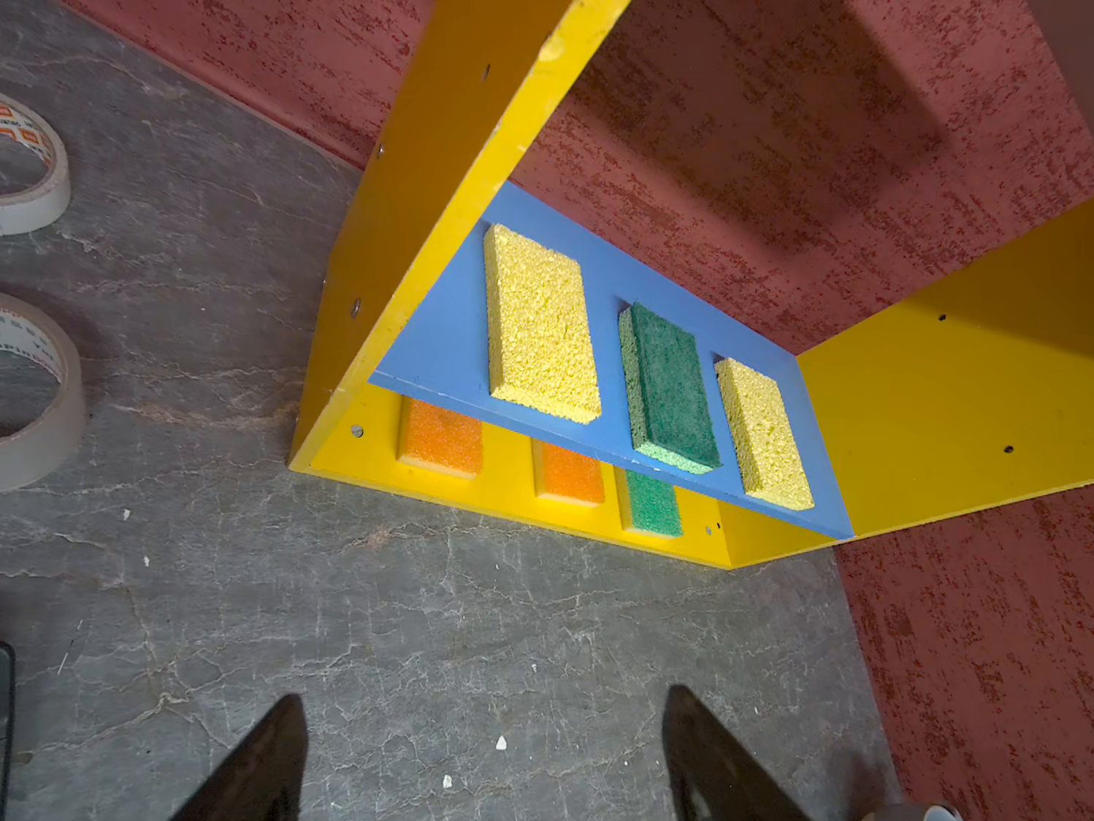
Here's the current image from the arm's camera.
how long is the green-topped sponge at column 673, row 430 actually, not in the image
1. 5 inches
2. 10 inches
1. 5 inches
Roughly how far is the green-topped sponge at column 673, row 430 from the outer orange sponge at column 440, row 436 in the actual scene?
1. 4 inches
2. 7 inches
2. 7 inches
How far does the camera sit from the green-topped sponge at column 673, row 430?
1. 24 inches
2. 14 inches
2. 14 inches
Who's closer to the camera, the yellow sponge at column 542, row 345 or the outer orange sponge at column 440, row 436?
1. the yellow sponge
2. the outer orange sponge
1. the yellow sponge
